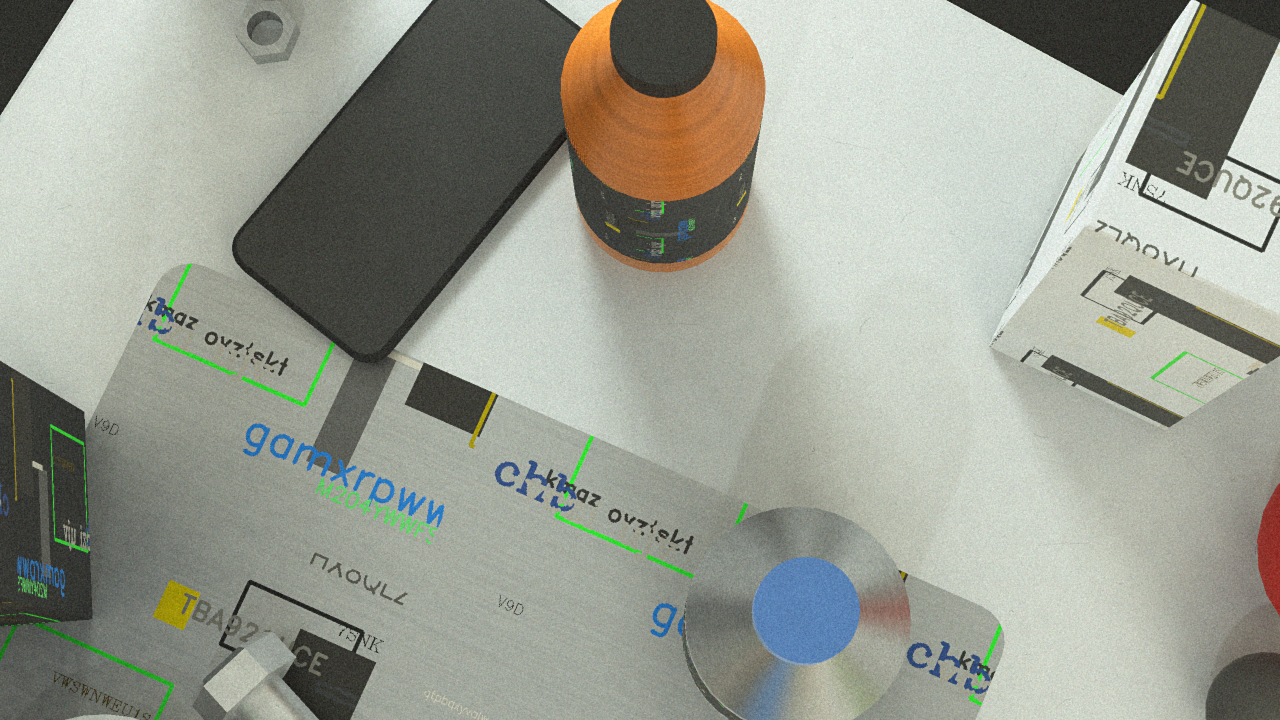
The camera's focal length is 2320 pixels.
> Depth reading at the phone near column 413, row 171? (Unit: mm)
809 mm.
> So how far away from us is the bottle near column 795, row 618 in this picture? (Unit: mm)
654 mm.
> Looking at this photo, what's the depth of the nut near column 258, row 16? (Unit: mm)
821 mm.
